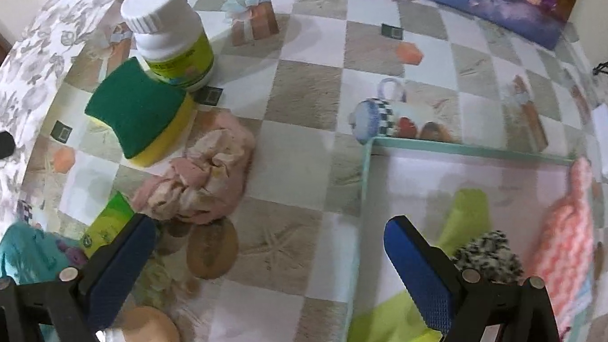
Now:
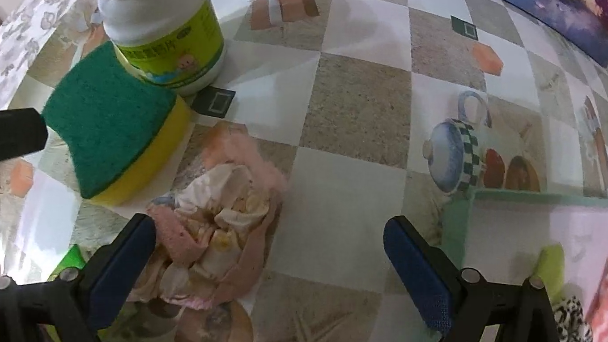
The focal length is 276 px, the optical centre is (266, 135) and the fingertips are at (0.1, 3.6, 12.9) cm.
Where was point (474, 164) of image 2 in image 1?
[388, 127]
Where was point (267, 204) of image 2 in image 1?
[243, 149]
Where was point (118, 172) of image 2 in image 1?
[150, 140]
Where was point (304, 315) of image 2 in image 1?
[271, 226]
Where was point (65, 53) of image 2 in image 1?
[93, 65]
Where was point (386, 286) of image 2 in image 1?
[324, 206]
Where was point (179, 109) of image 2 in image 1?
[187, 100]
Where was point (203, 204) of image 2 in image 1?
[205, 151]
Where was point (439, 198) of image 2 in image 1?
[359, 149]
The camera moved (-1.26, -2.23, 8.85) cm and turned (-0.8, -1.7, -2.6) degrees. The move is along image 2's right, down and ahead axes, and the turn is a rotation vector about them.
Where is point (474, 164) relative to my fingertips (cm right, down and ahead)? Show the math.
Same point in image 1: (388, 127)
Lens distortion: too large to triangulate
Depth by eye ≈ 13.2 cm
Right of the camera ≈ 12.6 cm
Down from the camera ≈ 1.8 cm
From the fingertips = (right, down, depth) − fingertips = (12.6, 1.8, 13.2) − (0.1, 3.6, 12.9) = (12.5, -1.8, 0.3) cm
Between the fingers? no
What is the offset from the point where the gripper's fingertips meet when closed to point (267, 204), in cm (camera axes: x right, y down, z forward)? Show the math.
Same point in image 1: (243, 149)
Lens distortion: small
Corrected for the turn = (243, 149) rotated by (0.8, 1.7, 2.6) degrees = (251, 144)
Shift in y = 144 − 204 = -60 px
Pixels from centre = 144 − 135 = 9 px
Depth = (focal length × move down − pixels from centre × move ahead) / shift = (276 × (-2.23) − 9 × 8.85) / (-60) = (-615.48 − 79.65) / (-60) = -695.13 / (-60) = 11.6 cm
Right of the camera = (x − centre x) × depth / focal length = (267 − 266) × 11.6 / 276 = 0.0 cm
Down from the camera = (y − centre y) × depth / focal length = (204 − 135) × 11.6 / 276 = 2.9 cm
From the fingertips = (right, down, depth) − fingertips = (0.0, 2.9, 11.6) − (0.1, 3.6, 12.9) = (-0.1, -0.7, -1.3) cm
Between the fingers? yes
